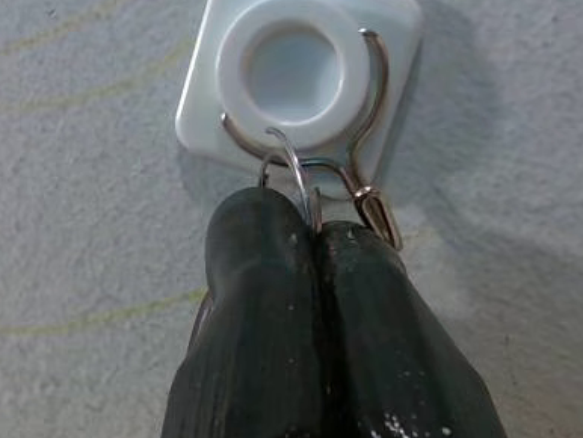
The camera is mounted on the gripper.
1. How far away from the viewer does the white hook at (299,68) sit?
4.7 inches
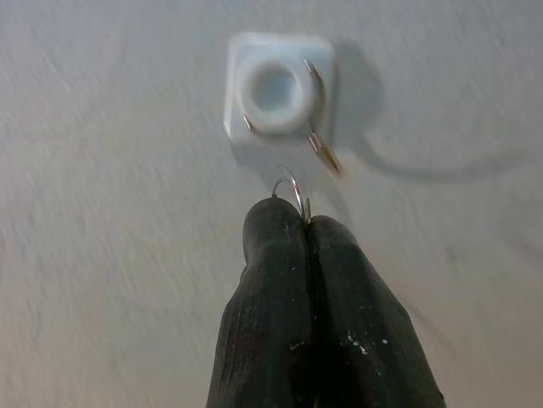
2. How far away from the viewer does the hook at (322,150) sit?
5.9 inches
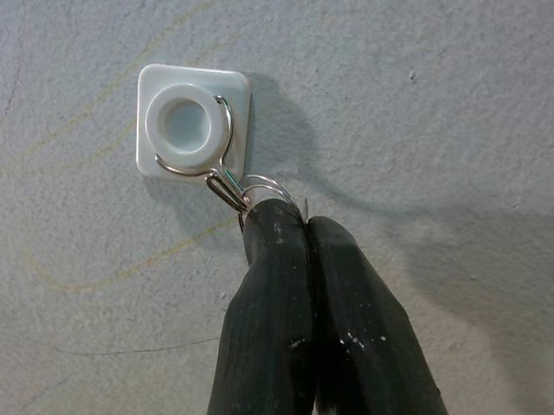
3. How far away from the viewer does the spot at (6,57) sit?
5.5 inches
